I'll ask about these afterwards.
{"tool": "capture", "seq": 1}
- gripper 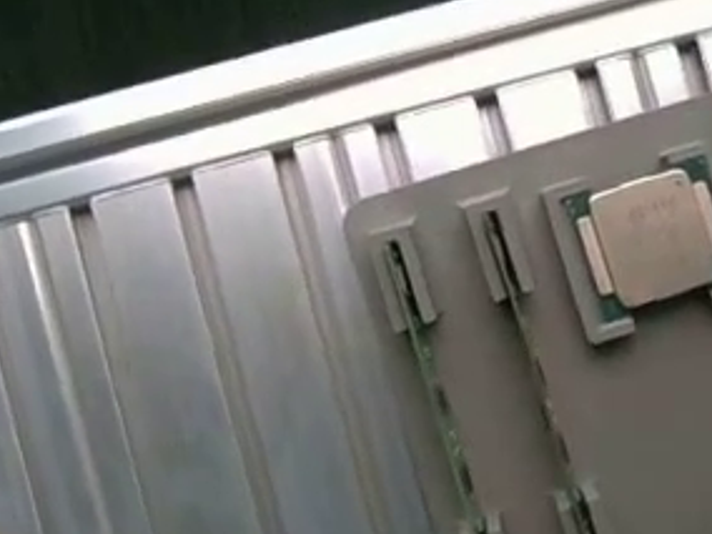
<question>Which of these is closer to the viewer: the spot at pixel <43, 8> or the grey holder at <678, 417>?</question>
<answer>the grey holder at <678, 417></answer>
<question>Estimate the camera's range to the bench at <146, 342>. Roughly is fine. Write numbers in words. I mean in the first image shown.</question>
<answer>fifteen inches</answer>
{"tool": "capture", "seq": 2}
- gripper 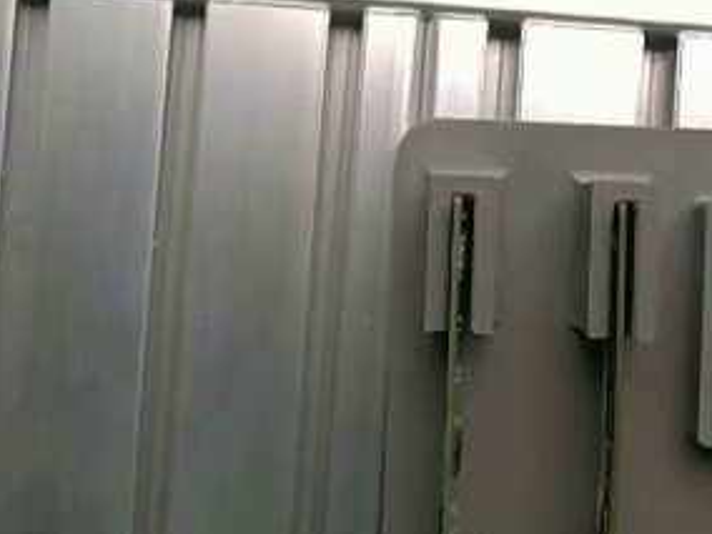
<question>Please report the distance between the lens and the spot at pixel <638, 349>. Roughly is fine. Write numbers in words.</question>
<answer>nine inches</answer>
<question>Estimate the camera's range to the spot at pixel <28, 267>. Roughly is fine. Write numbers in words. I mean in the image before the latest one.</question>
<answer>fifteen inches</answer>
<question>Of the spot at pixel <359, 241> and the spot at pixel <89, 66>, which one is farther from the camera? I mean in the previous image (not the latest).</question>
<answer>the spot at pixel <89, 66></answer>
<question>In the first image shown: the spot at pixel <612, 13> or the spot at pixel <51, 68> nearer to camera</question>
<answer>the spot at pixel <612, 13></answer>
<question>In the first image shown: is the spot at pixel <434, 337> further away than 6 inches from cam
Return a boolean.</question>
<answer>true</answer>
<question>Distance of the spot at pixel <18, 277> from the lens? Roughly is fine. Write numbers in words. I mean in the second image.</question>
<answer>ten inches</answer>
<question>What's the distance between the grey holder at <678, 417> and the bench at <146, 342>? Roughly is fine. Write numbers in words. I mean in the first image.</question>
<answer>eight inches</answer>
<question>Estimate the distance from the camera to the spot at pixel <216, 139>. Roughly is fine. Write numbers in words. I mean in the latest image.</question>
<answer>ten inches</answer>
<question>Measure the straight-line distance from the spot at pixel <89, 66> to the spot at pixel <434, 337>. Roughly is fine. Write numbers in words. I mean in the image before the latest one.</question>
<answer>thirty-nine inches</answer>
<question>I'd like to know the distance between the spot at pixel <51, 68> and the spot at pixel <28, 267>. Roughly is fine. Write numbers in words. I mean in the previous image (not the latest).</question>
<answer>thirty-seven inches</answer>
